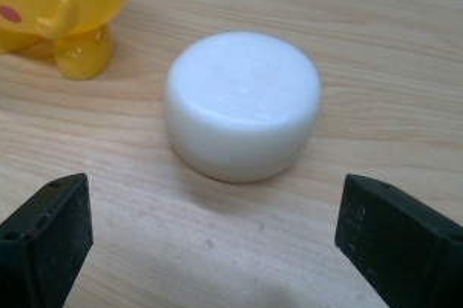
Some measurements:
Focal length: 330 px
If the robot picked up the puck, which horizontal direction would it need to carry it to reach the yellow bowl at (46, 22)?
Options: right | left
left

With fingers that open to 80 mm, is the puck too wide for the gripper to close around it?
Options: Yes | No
No

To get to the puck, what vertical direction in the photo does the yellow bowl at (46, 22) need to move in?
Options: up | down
down

